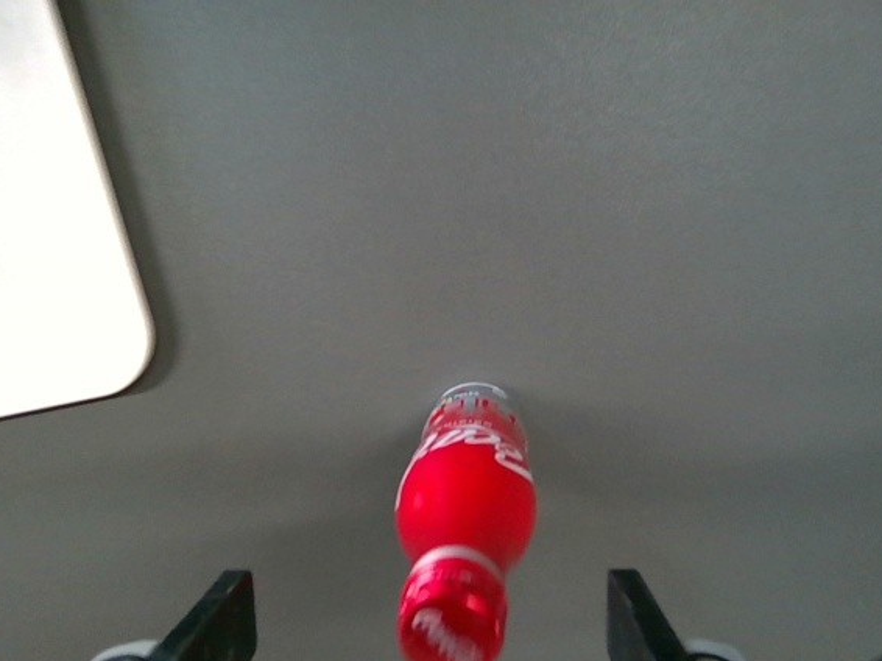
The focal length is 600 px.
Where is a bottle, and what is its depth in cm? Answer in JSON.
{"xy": [466, 507], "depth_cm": 18.9}
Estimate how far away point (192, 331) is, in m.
0.310
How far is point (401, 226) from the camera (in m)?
0.298
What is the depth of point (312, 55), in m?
0.284
